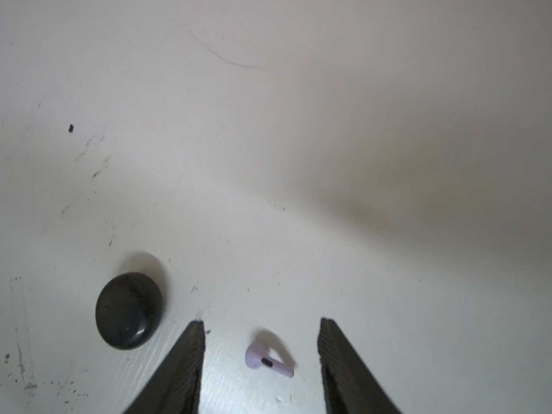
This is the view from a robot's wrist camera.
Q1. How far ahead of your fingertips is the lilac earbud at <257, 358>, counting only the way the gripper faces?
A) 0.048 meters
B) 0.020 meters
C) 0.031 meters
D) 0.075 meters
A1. A)

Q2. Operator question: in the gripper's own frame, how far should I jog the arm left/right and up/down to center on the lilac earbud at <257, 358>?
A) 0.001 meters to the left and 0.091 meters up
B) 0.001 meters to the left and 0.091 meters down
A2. B)

